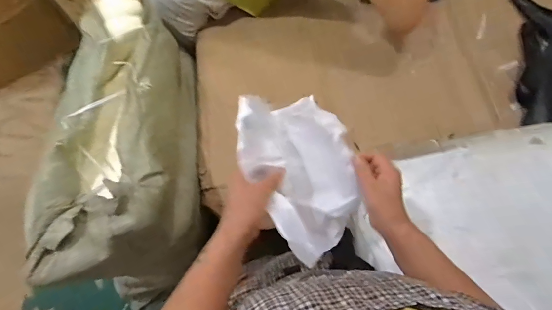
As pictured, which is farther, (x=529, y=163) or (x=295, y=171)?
(x=529, y=163)

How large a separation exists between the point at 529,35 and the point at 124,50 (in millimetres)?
1043

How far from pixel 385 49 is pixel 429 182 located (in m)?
0.430

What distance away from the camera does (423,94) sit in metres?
0.892

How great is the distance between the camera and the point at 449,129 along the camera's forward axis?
2.788ft

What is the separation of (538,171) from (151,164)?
78.4cm

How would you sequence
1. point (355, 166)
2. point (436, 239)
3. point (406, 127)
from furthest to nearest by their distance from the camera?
point (406, 127), point (436, 239), point (355, 166)

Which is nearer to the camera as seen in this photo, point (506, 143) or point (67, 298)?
point (506, 143)

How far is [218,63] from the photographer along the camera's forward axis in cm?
90.4

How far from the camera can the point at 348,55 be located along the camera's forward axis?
930 mm

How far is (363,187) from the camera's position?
0.497 metres

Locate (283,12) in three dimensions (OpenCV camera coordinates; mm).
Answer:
(25, -474, 1128)

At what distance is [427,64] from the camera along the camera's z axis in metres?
0.908

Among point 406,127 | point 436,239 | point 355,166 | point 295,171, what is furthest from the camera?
point 406,127

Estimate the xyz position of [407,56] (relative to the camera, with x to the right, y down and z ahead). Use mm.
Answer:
(358, -269, 929)

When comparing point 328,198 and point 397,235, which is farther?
point 328,198

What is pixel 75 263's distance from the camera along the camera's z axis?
24.03 inches

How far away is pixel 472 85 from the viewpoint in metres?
0.893

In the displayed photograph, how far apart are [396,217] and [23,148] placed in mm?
1746

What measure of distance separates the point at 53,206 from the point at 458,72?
0.979 m

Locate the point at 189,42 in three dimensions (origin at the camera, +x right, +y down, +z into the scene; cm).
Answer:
(-26.9, -34.9, 105.6)

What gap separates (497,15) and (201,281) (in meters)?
1.045

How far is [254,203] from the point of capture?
1.473 feet
